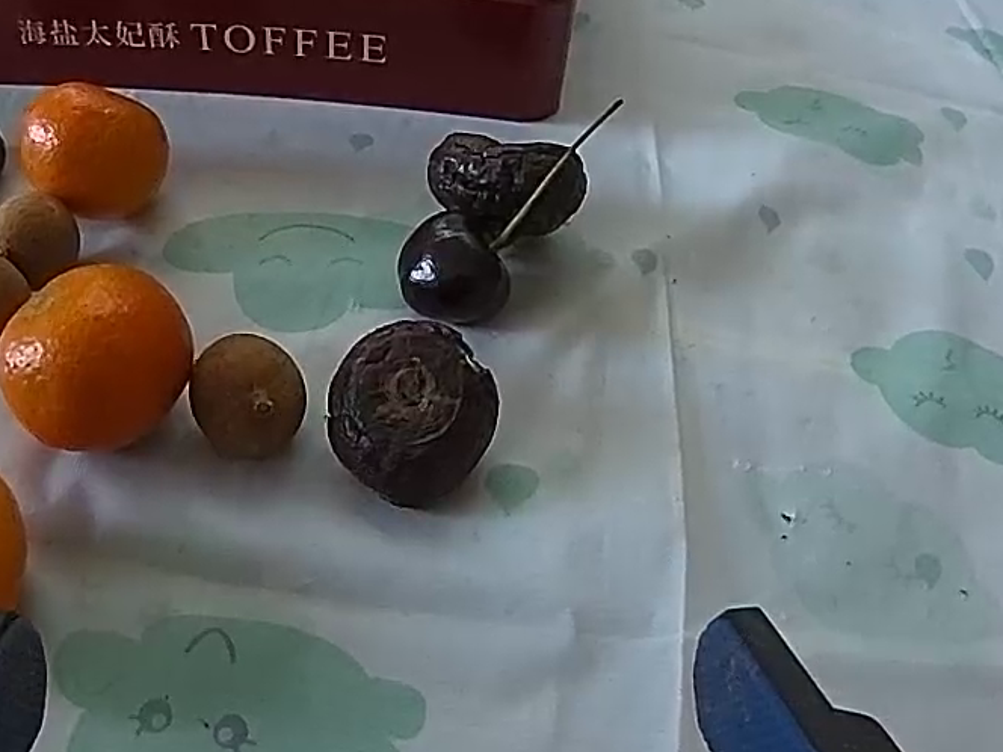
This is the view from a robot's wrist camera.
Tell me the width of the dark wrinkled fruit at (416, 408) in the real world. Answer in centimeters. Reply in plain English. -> The dark wrinkled fruit at (416, 408) has a width of 3.5cm.
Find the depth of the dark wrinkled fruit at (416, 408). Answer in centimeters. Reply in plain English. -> Along the camera's viewing axis, the dark wrinkled fruit at (416, 408) is 18.3cm out.
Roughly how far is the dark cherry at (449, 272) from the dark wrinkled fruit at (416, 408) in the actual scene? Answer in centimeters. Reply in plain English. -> The 3D distance between the dark cherry at (449, 272) and the dark wrinkled fruit at (416, 408) comes to 4.3cm.
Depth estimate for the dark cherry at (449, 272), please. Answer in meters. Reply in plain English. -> From the lens, the dark cherry at (449, 272) is about 0.212m away.
